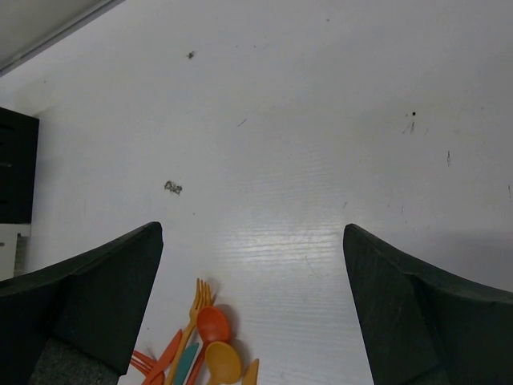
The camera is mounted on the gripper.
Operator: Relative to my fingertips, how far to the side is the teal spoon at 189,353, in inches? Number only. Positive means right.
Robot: -2.6
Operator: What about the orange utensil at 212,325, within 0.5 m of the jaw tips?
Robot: yes
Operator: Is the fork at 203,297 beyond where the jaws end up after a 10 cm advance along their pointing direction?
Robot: no
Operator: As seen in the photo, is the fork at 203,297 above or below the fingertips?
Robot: below
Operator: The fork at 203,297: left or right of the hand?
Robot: left
